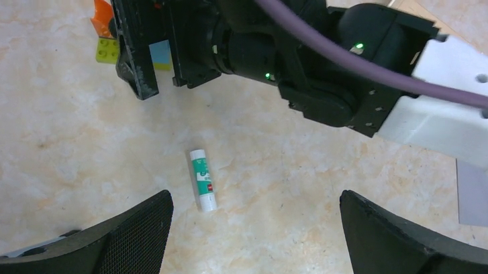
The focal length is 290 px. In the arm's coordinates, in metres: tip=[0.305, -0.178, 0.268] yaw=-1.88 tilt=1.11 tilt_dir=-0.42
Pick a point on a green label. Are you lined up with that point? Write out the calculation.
Green label: at (199, 163)
Going straight down, the gripper lands at: (215, 217)
Offset right in the picture ≈ -0.025 m
Offset up in the picture ≈ 0.068 m
Picture right, in the arm's axes = (cos(yaw), sin(yaw)) = (cos(-1.88), sin(-1.88)) = (-0.304, -0.953)
Picture up, in the arm's axes = (-sin(yaw), cos(yaw)) = (0.953, -0.304)
Move = offset right × picture right + offset up × picture up = -0.025 × (-0.304, -0.953) + 0.068 × (0.953, -0.304) = (0.072, 0.003) m
New position = tip + move = (0.305, -0.178) + (0.072, 0.003) = (0.377, -0.175) m
Length of the move = √(0.072² + 0.003²) = 0.072 m
Lined up (within 0.02 m)? 0.072 ≥ 0.02, so no
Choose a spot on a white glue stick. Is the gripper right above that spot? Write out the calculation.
White glue stick: at (207, 197)
Going straight down, the gripper lands at: (215, 217)
Offset right in the picture ≈ -0.013 m
Offset up in the picture ≈ 0.023 m
Picture right, in the arm's axes = (cos(yaw), sin(yaw)) = (cos(-1.88), sin(-1.88)) = (-0.304, -0.953)
Picture up, in the arm's axes = (-sin(yaw), cos(yaw)) = (0.953, -0.304)
Move = offset right × picture right + offset up × picture up = -0.013 × (-0.304, -0.953) + 0.023 × (0.953, -0.304) = (0.026, 0.005) m
New position = tip + move = (0.305, -0.178) + (0.026, 0.005) = (0.331, -0.173) m
Length of the move = √(0.026² + 0.005²) = 0.026 m
Lined up (within 0.02 m)? 0.026 ≥ 0.02, so no
